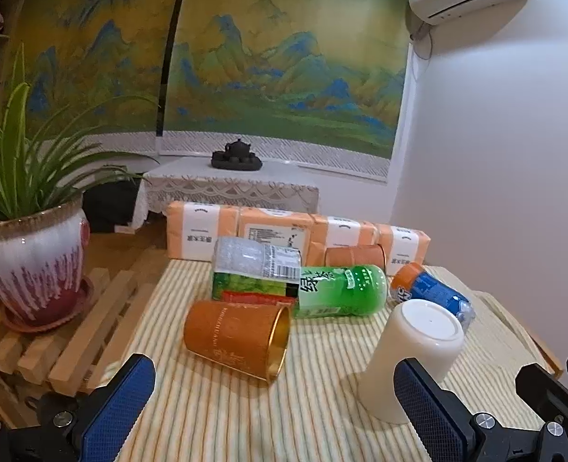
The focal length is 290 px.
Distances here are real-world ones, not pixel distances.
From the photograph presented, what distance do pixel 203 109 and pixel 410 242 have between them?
5.206 ft

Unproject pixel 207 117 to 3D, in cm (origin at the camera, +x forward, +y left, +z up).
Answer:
(168.5, 46.8, 72.1)

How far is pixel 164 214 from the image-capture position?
3.731 feet

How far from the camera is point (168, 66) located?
1.525 metres

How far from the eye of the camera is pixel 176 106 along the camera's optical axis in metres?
1.635

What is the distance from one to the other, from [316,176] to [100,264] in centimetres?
138.0

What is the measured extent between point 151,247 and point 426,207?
59.21 inches

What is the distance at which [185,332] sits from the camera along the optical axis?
9.58 inches

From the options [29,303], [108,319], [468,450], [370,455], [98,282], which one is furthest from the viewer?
[98,282]

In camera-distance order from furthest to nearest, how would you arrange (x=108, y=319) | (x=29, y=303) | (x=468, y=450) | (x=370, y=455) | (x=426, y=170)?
1. (x=426, y=170)
2. (x=108, y=319)
3. (x=29, y=303)
4. (x=370, y=455)
5. (x=468, y=450)

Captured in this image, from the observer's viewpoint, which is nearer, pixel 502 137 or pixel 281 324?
pixel 281 324

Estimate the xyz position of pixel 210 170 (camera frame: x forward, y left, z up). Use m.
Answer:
(1.275, 0.328, 0.281)

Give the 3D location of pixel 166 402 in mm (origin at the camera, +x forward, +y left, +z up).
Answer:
(201, 101, -143)

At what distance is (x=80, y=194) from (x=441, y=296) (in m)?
0.483

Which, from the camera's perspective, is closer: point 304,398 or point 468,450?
point 468,450

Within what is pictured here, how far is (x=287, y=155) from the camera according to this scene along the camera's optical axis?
71.59 inches

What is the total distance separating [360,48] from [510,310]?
170.8 cm

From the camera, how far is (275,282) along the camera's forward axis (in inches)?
12.51

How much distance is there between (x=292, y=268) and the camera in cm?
32.7

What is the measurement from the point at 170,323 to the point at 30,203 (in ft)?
0.747

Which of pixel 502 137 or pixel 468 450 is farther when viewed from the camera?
pixel 502 137

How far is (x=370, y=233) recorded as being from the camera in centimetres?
48.0

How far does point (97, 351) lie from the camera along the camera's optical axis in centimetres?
27.6
